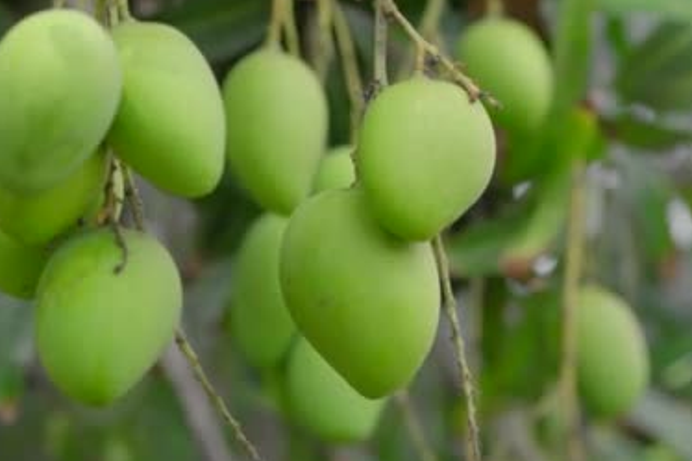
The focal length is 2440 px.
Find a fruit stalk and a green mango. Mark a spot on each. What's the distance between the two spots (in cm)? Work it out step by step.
Fruit stalk: at (185, 341), depth: about 86.9 cm
Green mango: at (359, 291), depth: about 84.2 cm
Difference in the image plane: about 6.4 cm
Depth difference = 86.9 - 84.2 = 2.7 cm
Total distance = sqrt(difference in the image plane^2 + depth difference^2) = sqrt(6.4^2 + 2.7^2) = 6.9 cm
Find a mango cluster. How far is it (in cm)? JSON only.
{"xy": [67, 184], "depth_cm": 85.3}
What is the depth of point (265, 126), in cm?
97.6
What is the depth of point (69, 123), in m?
0.82
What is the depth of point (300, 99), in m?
0.98
